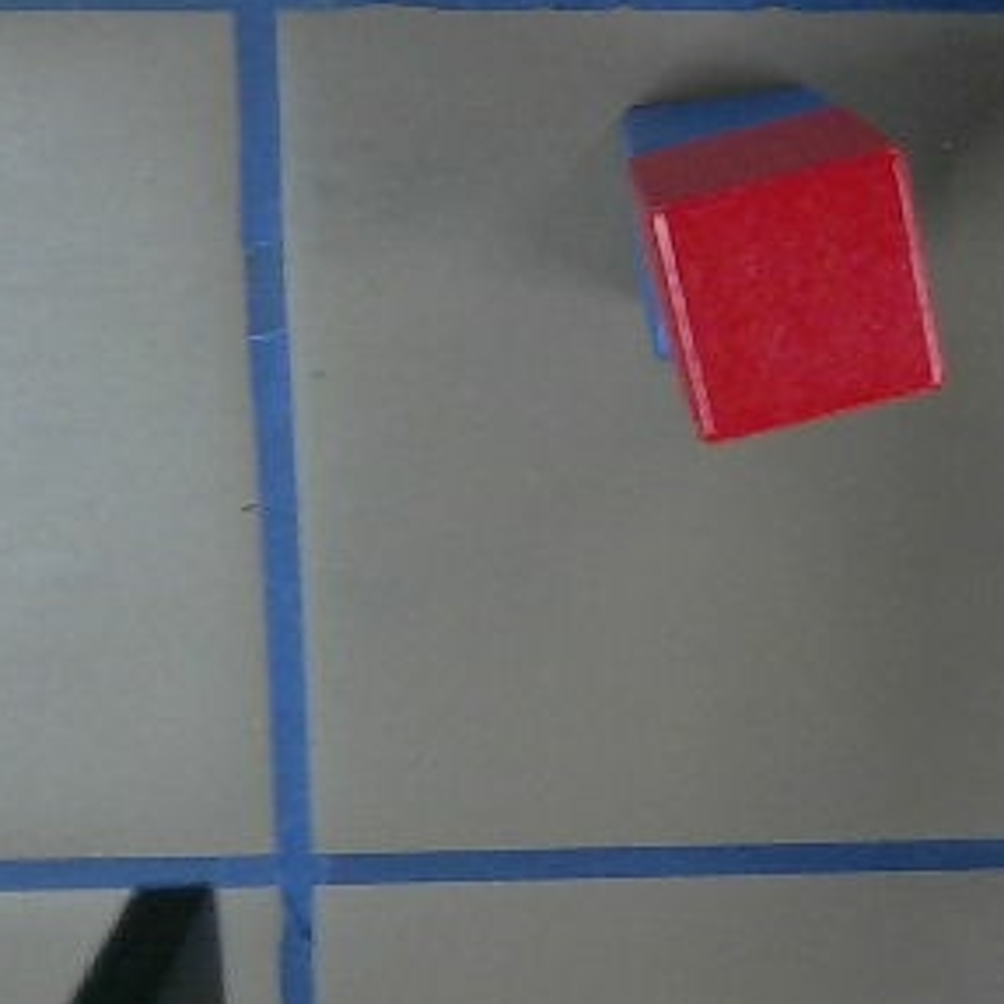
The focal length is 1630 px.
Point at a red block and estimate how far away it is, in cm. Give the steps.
Pixel: (781, 229)
Edges: (661, 302), (919, 238)
Apparent size = √((919 - 661)² + (302 - 238)²) = 266 px
Actual size ≈ 5.0 cm
Distance = focal length · actual size / apparent size = 1630 · 5.0 / 266 = 30.6 cm
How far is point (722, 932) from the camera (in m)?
0.464
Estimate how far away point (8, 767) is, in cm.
43.6
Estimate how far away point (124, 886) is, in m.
0.449
